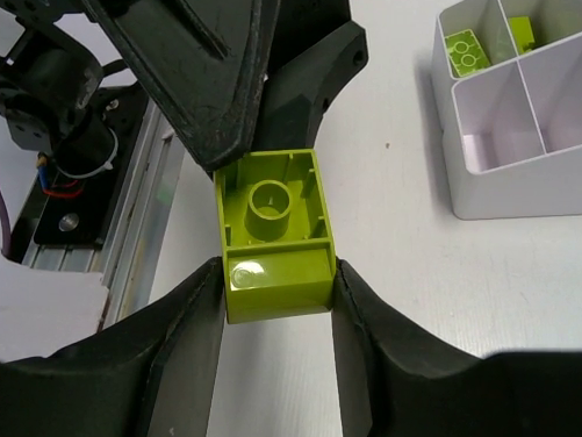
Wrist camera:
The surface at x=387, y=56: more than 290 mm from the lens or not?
yes
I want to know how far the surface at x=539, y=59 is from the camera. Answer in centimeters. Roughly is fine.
35 cm
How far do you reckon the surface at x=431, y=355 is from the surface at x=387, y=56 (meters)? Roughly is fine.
0.48 m
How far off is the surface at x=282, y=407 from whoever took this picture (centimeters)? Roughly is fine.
34 cm
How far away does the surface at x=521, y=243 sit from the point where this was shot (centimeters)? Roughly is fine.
37 cm
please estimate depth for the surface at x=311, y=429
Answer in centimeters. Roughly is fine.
33 cm
